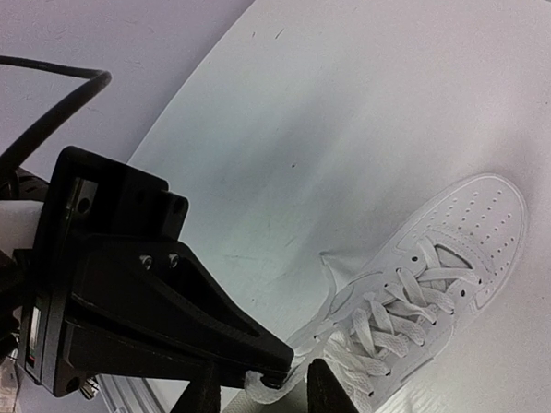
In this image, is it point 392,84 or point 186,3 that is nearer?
point 392,84

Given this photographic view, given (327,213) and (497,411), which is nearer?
(497,411)

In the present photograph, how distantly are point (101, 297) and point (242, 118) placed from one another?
0.37 metres

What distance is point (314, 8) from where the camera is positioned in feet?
1.49

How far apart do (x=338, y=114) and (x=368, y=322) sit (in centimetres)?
25.1

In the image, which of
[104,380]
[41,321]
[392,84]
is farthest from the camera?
[104,380]

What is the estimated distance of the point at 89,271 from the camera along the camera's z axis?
0.09m

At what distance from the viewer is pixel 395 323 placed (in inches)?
6.12

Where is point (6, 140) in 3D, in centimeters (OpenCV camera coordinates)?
(-46.4, -11.8, 40.7)

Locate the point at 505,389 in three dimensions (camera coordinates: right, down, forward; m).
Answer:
(0.177, 0.138, 0.171)

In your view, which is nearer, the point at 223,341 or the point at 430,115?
the point at 223,341

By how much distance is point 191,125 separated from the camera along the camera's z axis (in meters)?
0.49

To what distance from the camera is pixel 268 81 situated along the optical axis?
434 millimetres

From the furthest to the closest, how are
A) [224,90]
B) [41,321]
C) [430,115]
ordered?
[224,90] > [430,115] > [41,321]

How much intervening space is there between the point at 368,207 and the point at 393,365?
169 mm

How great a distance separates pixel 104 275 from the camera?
91mm

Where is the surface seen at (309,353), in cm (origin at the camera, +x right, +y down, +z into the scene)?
(1.9, 7.9, 15.8)

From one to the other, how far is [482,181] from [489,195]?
0.047 feet

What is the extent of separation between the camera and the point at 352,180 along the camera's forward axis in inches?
12.16

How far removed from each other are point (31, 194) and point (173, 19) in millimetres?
531

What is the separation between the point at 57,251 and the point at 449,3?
479 millimetres

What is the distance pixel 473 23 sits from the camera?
29.2 centimetres

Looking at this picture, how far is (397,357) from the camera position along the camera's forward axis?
14.5 centimetres
